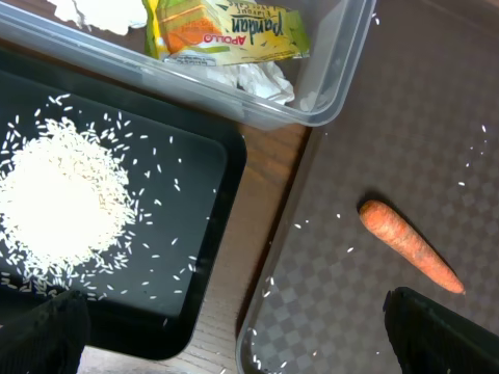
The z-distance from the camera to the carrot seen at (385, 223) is 29.0cm.
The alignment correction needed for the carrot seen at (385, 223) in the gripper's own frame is 13.0cm to the right and 8.3cm down.
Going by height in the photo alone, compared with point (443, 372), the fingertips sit higher.
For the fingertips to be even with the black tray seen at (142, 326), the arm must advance 13.3cm.
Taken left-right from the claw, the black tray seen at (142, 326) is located 7.7cm to the left.
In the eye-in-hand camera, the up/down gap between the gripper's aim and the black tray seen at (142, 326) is 15.8cm down.
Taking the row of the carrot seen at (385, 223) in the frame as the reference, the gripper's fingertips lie below it.
